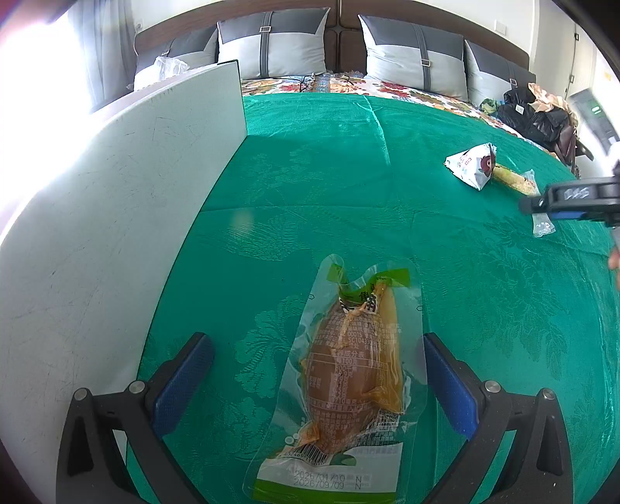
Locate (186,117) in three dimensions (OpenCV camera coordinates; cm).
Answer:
(-8.9, -10.4, 12.5)

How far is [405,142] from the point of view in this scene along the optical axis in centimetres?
24.5

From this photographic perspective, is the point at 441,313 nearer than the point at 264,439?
No

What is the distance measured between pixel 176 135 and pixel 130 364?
0.142 meters

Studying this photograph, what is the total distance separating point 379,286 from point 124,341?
13.0 centimetres

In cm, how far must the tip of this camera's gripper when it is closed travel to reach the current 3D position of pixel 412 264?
7.3

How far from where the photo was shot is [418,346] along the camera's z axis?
0.349 feet

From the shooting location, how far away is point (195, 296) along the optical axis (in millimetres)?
128

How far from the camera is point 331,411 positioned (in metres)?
0.072

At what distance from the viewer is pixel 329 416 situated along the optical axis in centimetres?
7.1

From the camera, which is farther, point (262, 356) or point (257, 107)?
point (257, 107)

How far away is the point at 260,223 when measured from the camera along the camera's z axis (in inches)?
6.34

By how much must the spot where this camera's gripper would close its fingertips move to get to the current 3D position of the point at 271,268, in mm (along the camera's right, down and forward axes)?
(-25, -34, 9)

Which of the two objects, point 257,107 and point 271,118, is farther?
point 257,107

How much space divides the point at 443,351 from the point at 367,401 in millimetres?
43

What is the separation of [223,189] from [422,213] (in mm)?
165

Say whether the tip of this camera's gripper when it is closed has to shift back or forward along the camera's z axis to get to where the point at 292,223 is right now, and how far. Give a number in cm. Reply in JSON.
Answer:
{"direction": "forward", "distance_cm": 3.0}

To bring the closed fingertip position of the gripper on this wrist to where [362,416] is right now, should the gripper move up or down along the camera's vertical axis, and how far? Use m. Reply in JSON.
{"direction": "down", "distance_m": 0.017}

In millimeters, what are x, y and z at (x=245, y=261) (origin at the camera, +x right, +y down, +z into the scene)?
(-41, -3, 142)

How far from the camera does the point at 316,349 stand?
3.32 inches

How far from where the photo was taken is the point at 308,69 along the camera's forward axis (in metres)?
0.821

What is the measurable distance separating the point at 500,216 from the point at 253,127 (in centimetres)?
30.8

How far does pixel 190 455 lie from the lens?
0.251ft

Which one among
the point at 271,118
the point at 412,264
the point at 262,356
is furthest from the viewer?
the point at 271,118

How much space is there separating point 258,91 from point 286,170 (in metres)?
0.728

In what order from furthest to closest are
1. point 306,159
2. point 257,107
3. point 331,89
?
1. point 331,89
2. point 257,107
3. point 306,159

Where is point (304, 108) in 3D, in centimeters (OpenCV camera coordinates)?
(-1.3, -24.7, 31.4)
